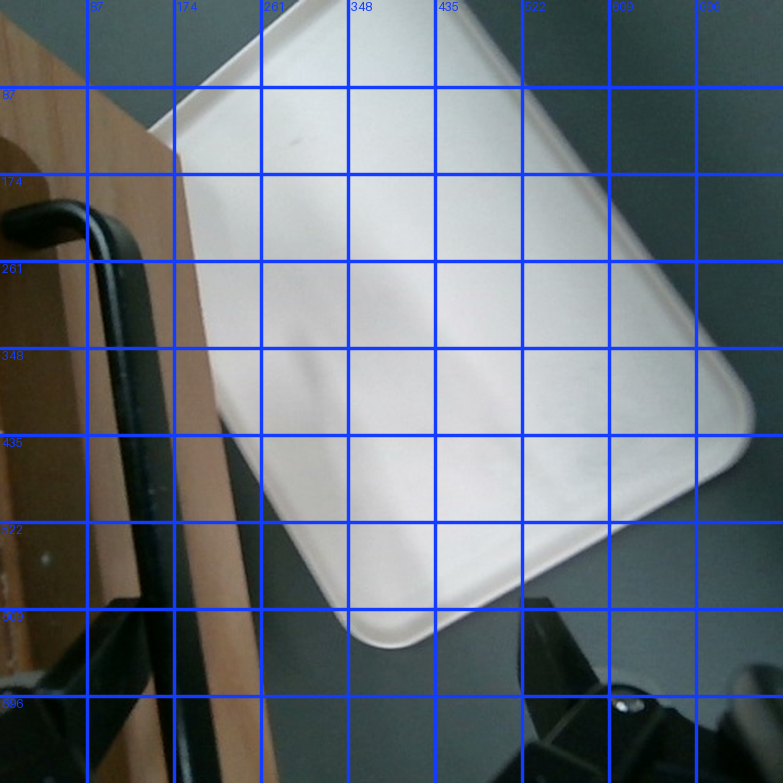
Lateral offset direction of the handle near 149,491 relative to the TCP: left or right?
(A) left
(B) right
A
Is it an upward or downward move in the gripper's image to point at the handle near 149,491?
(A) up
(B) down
A
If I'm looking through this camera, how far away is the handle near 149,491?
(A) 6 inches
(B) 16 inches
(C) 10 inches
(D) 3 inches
A
